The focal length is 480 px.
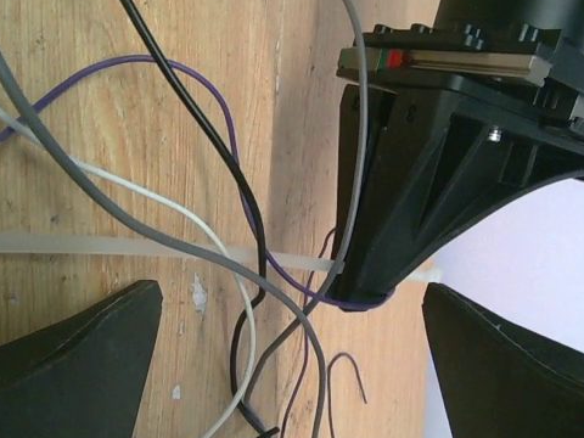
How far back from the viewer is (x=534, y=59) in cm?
12.8

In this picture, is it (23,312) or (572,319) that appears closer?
(23,312)

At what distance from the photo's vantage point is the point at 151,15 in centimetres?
15.5

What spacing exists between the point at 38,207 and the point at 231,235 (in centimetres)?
8.7

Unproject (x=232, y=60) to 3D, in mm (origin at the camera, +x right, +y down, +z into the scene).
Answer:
(-24, -64, 196)

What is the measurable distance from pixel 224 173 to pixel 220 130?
0.017 meters

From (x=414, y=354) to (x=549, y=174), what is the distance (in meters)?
0.365

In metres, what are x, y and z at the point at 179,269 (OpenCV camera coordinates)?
(-0.040, 0.018, 0.171)

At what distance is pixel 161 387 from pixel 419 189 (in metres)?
0.111

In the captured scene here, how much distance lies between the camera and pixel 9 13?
0.115 metres

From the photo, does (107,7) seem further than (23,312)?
Yes

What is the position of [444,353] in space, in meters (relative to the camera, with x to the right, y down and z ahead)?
(0.042, 0.037, 0.128)

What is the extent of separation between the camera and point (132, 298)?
125 mm

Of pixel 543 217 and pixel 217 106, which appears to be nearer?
pixel 217 106

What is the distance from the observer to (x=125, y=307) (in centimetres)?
11.9

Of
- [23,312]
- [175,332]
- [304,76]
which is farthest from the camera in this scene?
[304,76]

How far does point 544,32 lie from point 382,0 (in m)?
0.254

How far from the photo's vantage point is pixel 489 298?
0.591 meters

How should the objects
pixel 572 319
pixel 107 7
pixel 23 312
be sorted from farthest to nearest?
pixel 572 319, pixel 107 7, pixel 23 312

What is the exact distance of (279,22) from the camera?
0.228 meters

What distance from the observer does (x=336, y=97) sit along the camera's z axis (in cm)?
29.2

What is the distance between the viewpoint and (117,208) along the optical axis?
0.126 m

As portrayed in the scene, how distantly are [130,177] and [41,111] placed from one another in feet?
0.109
